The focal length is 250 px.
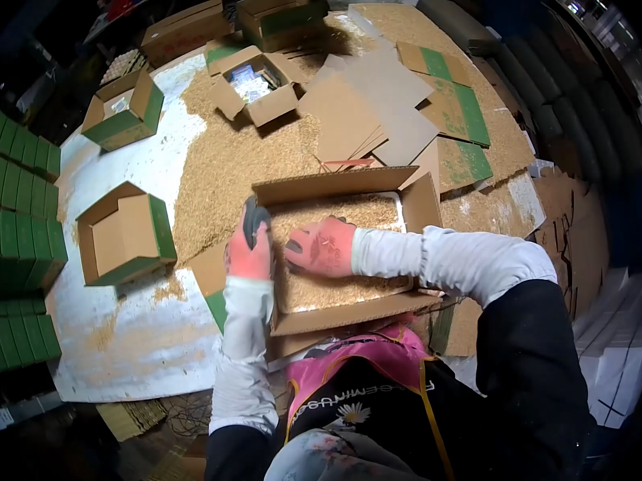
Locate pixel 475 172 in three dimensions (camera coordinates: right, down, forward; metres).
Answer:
(0.456, -0.198, 0.601)

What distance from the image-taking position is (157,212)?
57.0cm

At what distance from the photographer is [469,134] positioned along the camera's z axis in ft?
1.948

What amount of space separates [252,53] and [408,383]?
845 millimetres

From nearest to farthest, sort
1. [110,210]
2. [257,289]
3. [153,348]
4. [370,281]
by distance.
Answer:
[257,289] < [370,281] < [110,210] < [153,348]

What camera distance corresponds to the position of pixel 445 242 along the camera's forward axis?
0.901 feet

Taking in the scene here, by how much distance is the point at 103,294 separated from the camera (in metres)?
0.578

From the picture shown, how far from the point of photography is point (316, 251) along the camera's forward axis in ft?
1.041

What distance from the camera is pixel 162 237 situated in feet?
1.852

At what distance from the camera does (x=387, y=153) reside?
0.585 meters

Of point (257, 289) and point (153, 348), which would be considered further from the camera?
point (153, 348)

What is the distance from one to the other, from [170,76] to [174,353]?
1.058m

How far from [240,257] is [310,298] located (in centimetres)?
16.7

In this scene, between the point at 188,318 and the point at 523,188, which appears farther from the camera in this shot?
the point at 523,188

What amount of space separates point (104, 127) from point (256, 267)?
0.815 metres

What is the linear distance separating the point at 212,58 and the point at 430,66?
816 millimetres

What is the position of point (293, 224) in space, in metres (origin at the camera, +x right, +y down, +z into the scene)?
(-0.045, -0.027, 0.406)

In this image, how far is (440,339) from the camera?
1115 millimetres

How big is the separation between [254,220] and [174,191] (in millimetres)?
512

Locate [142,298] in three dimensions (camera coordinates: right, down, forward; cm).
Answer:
(-54.9, 18.1, 59.7)

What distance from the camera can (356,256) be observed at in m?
0.321

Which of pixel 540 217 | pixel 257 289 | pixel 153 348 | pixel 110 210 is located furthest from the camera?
pixel 540 217
